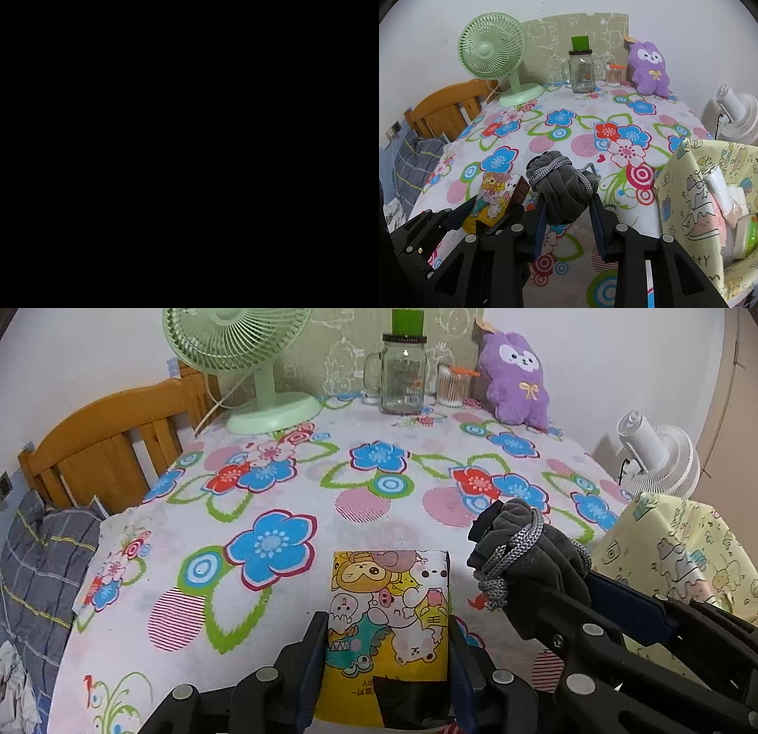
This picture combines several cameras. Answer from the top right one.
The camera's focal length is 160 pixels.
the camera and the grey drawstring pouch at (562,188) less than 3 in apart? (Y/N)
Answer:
N
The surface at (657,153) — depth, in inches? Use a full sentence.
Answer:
Looking through the camera, the surface at (657,153) is about 9.8 in away.
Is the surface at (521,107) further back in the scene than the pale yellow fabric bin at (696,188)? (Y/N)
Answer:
Y
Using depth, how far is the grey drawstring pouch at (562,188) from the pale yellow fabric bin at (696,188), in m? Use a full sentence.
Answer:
Measured point to point, the grey drawstring pouch at (562,188) and the pale yellow fabric bin at (696,188) are 0.110 m apart.
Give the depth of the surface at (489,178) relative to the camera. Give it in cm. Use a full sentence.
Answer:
In this image, the depth of the surface at (489,178) is roughly 14.2 cm.
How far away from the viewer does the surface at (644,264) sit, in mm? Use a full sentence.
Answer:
The surface at (644,264) lies at roughly 47 mm from the camera.
